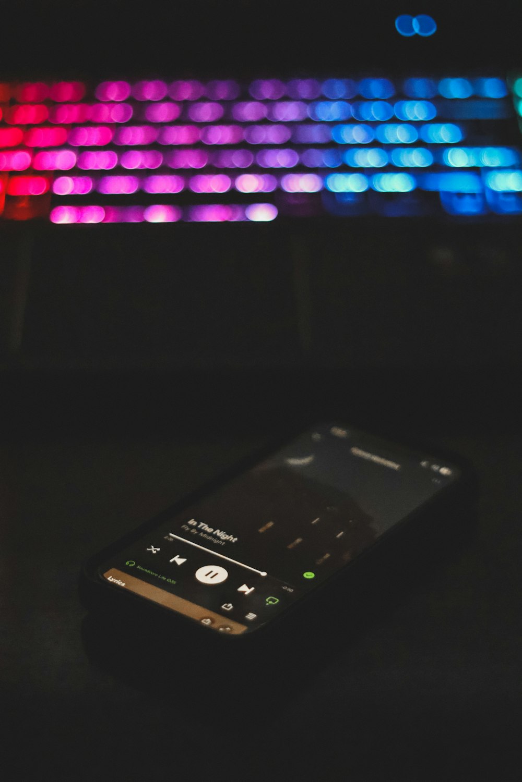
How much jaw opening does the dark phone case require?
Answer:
I'd put it at 0.064 m.
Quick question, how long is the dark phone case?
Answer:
I'd put the dark phone case at 0.134 m.
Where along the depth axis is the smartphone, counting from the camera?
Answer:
0.463 m from the camera.
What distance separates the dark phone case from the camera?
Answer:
Approximately 0.426 m.
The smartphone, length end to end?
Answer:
0.138 m end to end.
